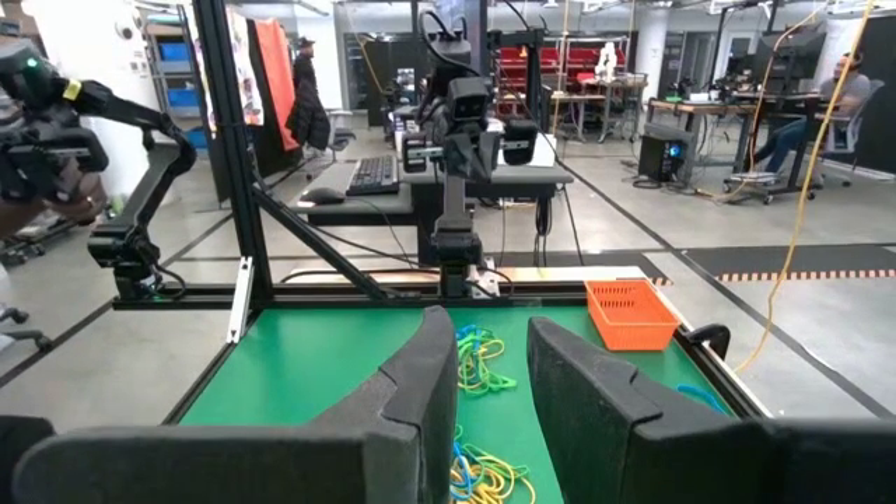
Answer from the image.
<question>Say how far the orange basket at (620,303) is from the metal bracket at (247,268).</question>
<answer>66.0 centimetres</answer>
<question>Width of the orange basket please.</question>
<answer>12.7 centimetres</answer>
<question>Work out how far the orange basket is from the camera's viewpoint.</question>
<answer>81.5 centimetres</answer>
